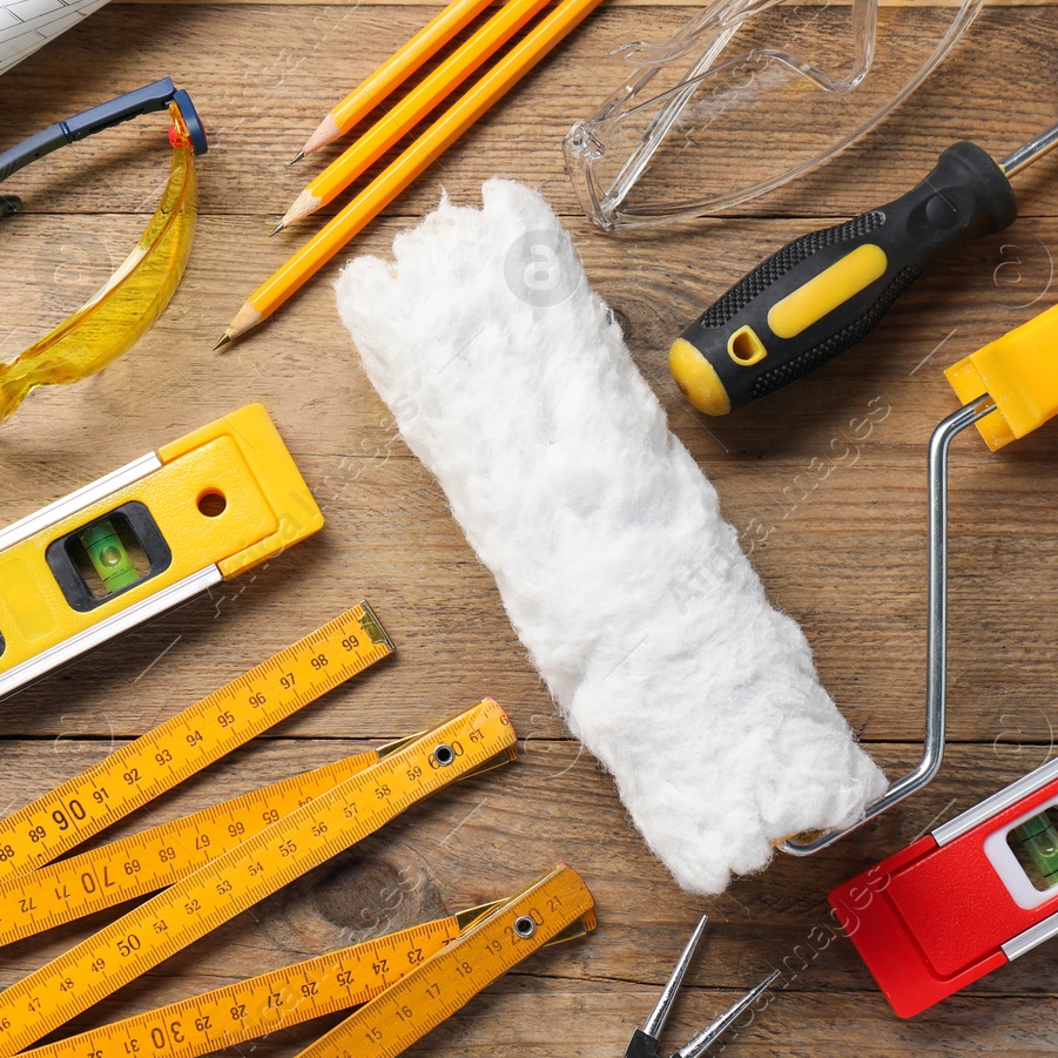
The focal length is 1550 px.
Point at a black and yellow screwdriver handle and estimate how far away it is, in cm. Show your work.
Pixel: (834, 285)
Edge pixels: (684, 388), (1003, 173)
Size in the image = √((1003 − 684)² + (388 − 173)²) = 385 px
Physical size ≈ 10.2 cm
Depth = focal length × physical size / size in the image = 1550 × 10.2 / 385 = 41.1 cm
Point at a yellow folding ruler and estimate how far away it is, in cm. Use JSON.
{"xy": [42, 833], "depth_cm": 43.5}
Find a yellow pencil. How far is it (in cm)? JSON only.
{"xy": [458, 121], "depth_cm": 43.9}
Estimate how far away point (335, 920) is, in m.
0.441
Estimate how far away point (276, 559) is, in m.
0.444
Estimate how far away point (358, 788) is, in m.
0.431
